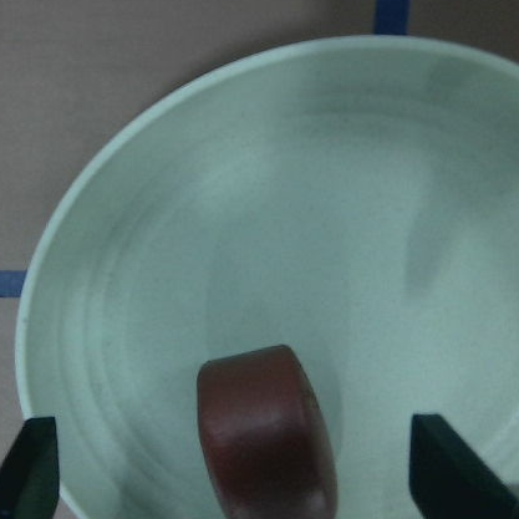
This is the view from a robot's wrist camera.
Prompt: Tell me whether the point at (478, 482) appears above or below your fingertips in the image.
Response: In the image, the point at (478, 482) is below the fingertips.

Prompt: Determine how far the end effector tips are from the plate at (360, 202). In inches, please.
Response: My estimate: 3.1 inches.

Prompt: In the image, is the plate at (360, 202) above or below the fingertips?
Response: In the image, the plate at (360, 202) is above the fingertips.

